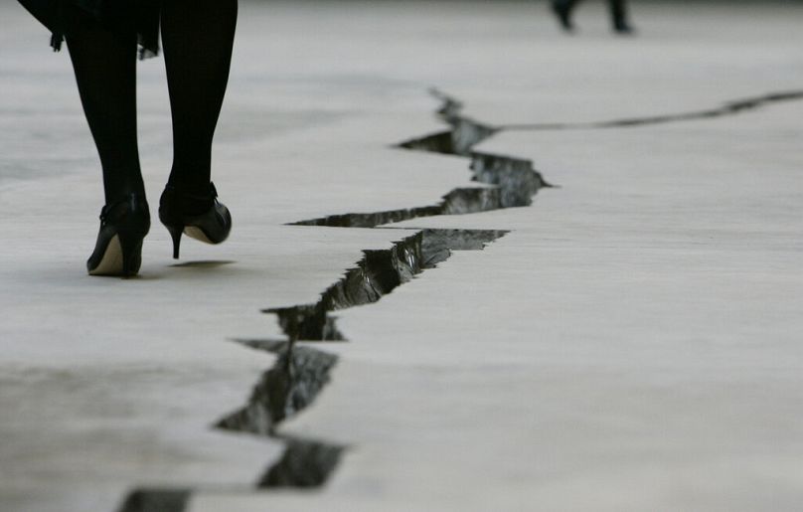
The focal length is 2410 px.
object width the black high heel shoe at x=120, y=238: 0.07 m
